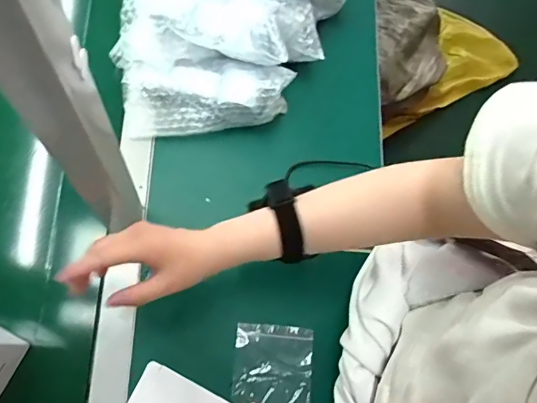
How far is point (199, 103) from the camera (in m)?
0.528
